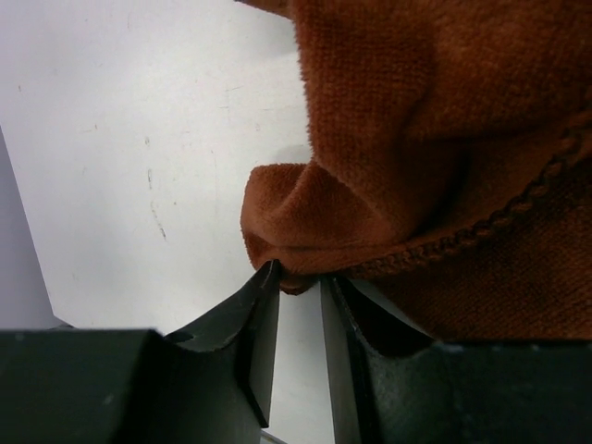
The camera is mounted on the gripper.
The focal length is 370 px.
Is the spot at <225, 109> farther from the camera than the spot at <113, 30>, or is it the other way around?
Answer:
The spot at <113, 30>.
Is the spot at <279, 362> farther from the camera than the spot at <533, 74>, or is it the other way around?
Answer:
The spot at <279, 362>.
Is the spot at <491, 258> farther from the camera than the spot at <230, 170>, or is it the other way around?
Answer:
The spot at <230, 170>.
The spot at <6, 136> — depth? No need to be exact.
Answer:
36 centimeters.
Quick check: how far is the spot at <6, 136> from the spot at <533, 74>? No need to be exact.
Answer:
46 centimeters.
